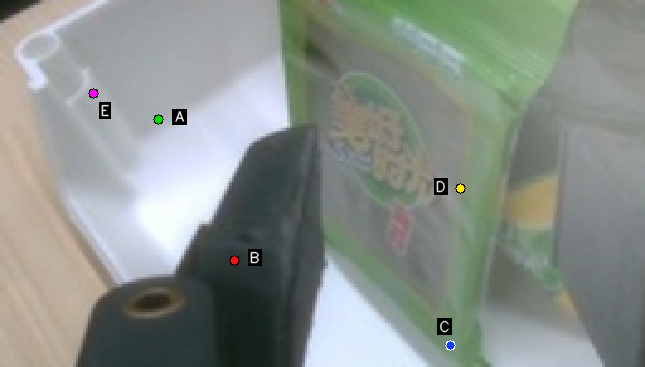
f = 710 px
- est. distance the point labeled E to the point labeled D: 189 mm
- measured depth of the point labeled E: 325 mm
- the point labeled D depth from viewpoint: 209 mm
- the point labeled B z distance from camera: 73 mm
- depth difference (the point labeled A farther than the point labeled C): 112 mm
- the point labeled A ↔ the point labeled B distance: 303 mm
